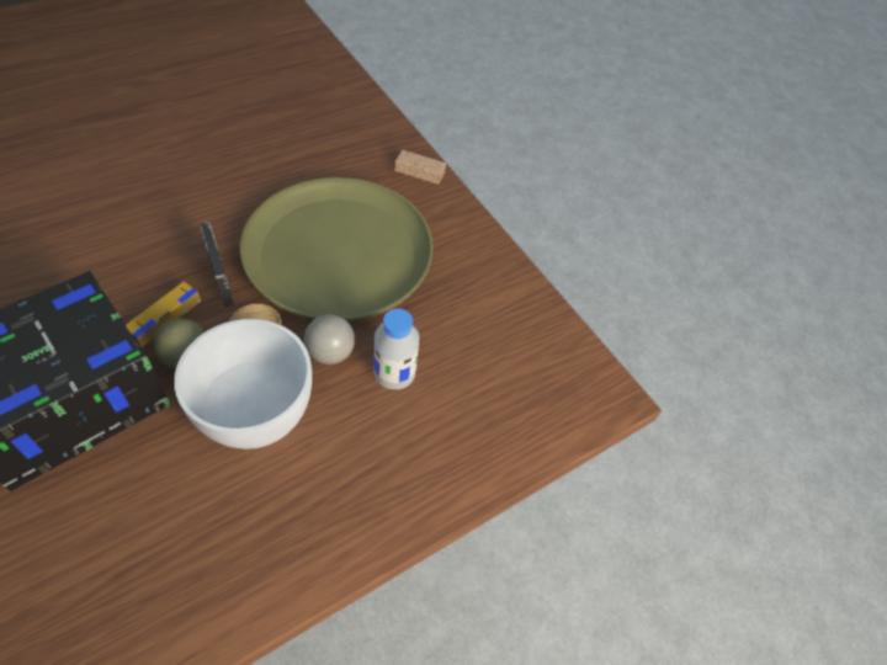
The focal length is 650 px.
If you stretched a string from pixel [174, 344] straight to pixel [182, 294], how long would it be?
9.8 cm
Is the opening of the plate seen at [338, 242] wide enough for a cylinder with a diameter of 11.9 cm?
Yes
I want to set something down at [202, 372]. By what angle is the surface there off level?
76°
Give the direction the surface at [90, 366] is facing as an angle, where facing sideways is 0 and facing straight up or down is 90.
90°
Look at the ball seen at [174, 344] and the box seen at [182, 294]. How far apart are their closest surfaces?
2.1 cm
